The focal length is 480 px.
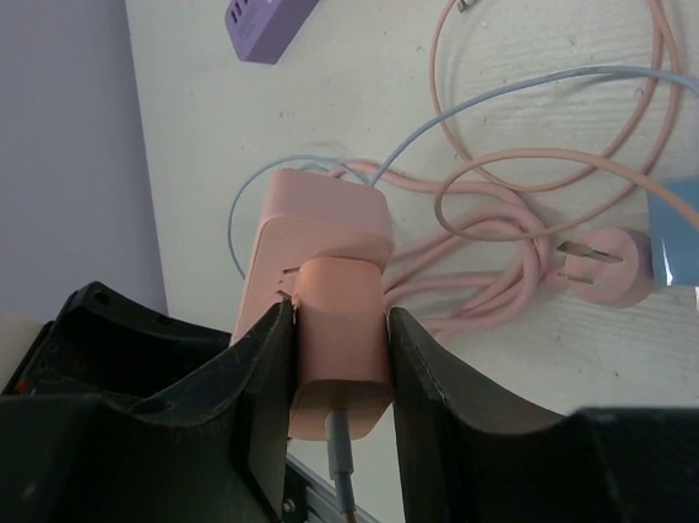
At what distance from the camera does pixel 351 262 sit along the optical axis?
0.499 ft

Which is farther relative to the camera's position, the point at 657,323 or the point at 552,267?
the point at 552,267

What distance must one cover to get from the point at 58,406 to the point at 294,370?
0.102 meters

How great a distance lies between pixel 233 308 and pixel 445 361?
1.591 ft

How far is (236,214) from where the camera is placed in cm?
51.2

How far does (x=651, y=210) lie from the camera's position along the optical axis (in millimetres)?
193

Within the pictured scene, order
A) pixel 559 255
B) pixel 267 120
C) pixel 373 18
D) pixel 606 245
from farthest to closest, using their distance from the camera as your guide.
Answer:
pixel 267 120
pixel 373 18
pixel 559 255
pixel 606 245

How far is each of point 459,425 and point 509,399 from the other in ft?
0.069

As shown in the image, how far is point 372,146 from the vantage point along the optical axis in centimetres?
33.8

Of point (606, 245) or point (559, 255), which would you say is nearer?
point (606, 245)

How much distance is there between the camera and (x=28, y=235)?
0.634 m

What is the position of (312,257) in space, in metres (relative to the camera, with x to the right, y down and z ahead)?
(-0.012, -0.001, 0.153)

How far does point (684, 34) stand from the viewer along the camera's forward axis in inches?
7.55

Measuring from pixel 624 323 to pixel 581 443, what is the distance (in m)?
0.227

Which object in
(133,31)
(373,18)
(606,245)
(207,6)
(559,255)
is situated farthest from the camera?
(133,31)

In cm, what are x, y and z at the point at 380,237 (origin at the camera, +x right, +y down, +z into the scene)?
(1.0, -0.8, 15.0)

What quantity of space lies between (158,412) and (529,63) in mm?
242

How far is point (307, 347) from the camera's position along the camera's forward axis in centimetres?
13.3

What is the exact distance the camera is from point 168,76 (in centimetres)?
57.7

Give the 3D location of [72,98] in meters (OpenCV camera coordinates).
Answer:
(-0.376, -0.222, 0.647)

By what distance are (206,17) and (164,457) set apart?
524mm

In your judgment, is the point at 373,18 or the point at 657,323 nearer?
the point at 657,323

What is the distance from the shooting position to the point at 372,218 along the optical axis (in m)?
0.153
